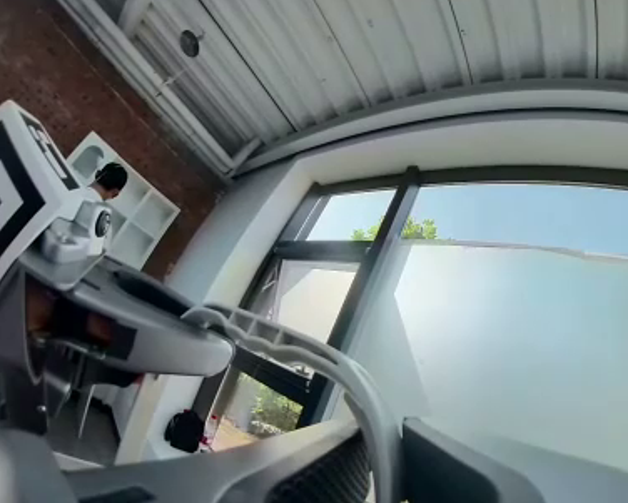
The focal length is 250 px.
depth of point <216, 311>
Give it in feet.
Point <216, 311> sits about 0.5 feet away.
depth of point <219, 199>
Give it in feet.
Point <219, 199> sits about 9.3 feet away.
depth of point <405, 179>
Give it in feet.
Point <405, 179> sits about 5.1 feet away.
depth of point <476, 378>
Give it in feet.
Point <476, 378> sits about 2.3 feet away.
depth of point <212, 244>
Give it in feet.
Point <212, 244> sits about 6.9 feet away.
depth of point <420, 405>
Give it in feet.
Point <420, 405> sits about 2.6 feet away.
